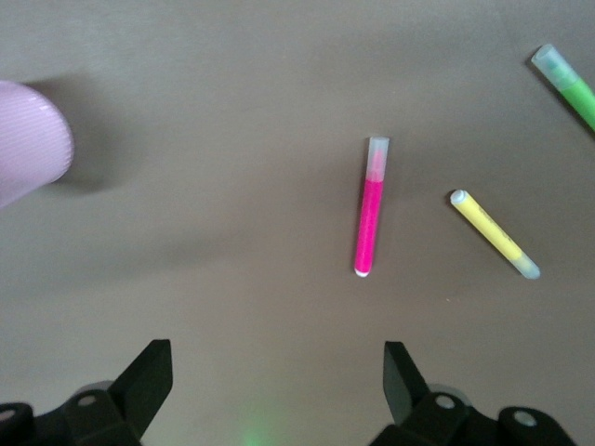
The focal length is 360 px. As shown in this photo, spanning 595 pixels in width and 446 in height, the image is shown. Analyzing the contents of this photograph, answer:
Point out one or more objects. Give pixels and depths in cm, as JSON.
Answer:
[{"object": "pink marker", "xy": [368, 206], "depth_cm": 31.9}]

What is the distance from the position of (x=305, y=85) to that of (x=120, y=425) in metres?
0.253

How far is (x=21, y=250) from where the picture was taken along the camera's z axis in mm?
333

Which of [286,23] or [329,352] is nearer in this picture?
[286,23]

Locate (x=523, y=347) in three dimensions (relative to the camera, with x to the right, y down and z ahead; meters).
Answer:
(0.261, 0.141, 0.416)

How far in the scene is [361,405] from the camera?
1.477 ft

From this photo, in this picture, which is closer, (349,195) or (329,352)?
(349,195)

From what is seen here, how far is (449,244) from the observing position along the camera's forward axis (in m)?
0.350

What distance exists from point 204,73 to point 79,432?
0.813 feet

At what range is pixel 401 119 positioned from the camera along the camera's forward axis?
294mm

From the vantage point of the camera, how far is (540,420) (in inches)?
3.73

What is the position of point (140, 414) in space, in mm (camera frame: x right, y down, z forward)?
(-55, 65, 124)

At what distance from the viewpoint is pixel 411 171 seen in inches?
12.40

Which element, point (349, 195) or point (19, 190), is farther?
point (349, 195)

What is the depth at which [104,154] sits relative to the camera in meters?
0.296

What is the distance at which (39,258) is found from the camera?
33.8 centimetres

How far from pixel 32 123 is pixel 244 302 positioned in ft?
0.764

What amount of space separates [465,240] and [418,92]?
15.1cm
